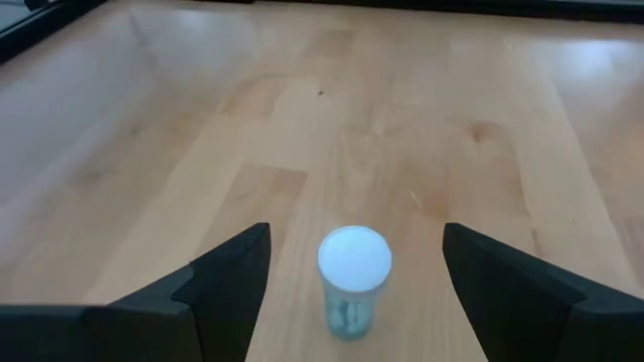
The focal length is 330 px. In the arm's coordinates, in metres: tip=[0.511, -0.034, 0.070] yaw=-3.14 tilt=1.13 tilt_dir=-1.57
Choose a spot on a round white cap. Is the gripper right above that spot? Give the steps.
Round white cap: at (353, 279)
Spot straight below the gripper: (353, 253)
Gap right in the image ≈ 0.000 m
Gap up in the image ≈ -0.009 m
Image right, in the arm's axes = (cos(yaw), sin(yaw)) = (cos(-3.14), sin(-3.14)) = (-1.000, -0.002)
Image up, in the arm's axes = (-sin(yaw), cos(yaw)) = (0.002, -1.000)
Move = gap right × image right + gap up × image up = 0.000 × (-1.000, -0.002) + (-0.009) × (0.002, -1.000) = (0.000, 0.009) m
New position = tip + move = (0.511, -0.034) + (0.000, 0.009) = (0.511, -0.025) m
Length of the move = √(0.000² + 0.009²) = 0.009 m
Lined up (within 0.02 m)? 0.009 < 0.02, so yes
